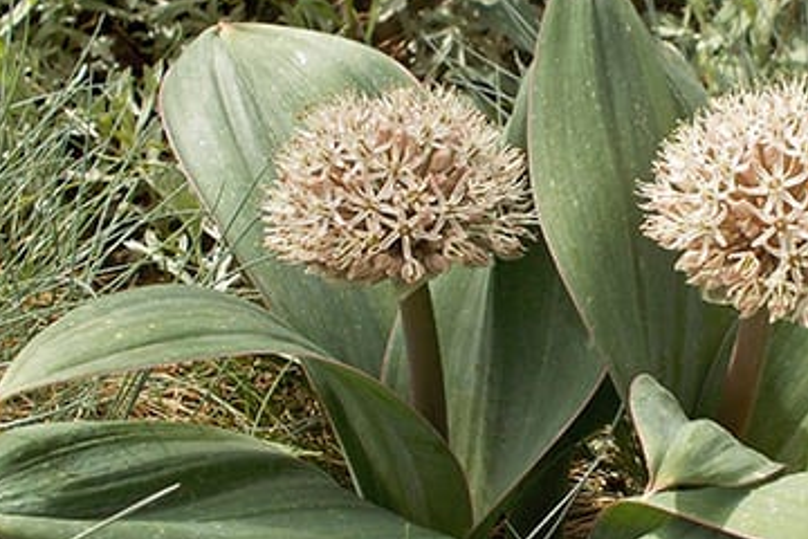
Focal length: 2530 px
How much distance lies between point column 784, row 268 and the flower stem at column 425, row 358, point to point?
A) 2.6 cm
B) 7.3 cm
C) 12.3 cm
D) 4.4 cm
=> C)
Point column 147, row 342 vs point column 539, row 333, which is nearer the lens?
A) point column 539, row 333
B) point column 147, row 342
=> B)
Give the depth of the flower stem at column 425, row 358 relative to the camera.
A) 45.0 cm
B) 26.5 cm
C) 76.2 cm
D) 129.2 cm
=> C)
What's the depth of the broad green leaf at column 189, row 513 in this frame?
A) 147.6 cm
B) 33.1 cm
C) 69.9 cm
D) 311.7 cm
=> C)
Is it more than 100 cm from the camera to point column 427, row 243?
A) Yes
B) No
=> B)
